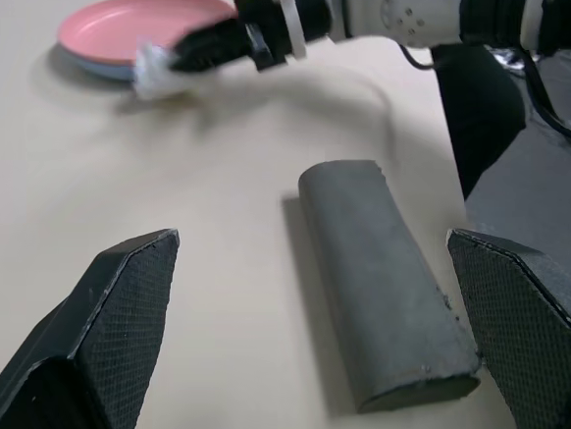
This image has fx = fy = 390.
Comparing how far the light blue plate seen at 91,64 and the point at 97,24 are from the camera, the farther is the point at 97,24.
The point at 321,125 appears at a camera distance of 35.4 centimetres.
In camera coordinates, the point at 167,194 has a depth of 28.3 centimetres.
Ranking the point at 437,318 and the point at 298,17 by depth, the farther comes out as the point at 298,17.
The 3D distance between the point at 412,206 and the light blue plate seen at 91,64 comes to 32.4 centimetres.
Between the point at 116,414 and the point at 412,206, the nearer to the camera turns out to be the point at 116,414.
